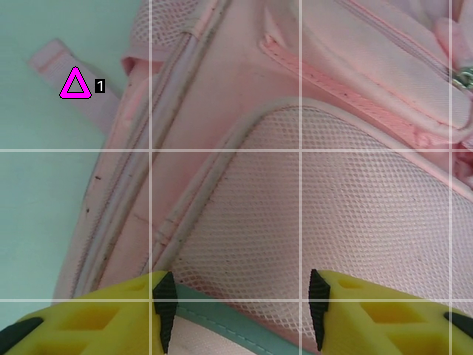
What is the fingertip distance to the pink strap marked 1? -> 0.189 m.
